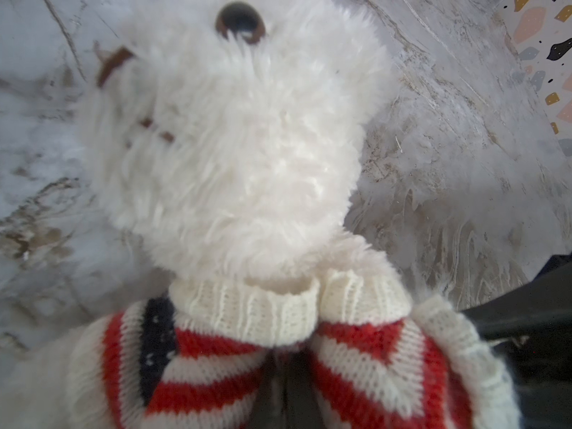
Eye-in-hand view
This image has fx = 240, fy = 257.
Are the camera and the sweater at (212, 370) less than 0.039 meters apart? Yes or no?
no

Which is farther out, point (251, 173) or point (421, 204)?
point (421, 204)

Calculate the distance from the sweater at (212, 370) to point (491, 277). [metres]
0.308 meters

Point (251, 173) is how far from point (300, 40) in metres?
0.048 meters

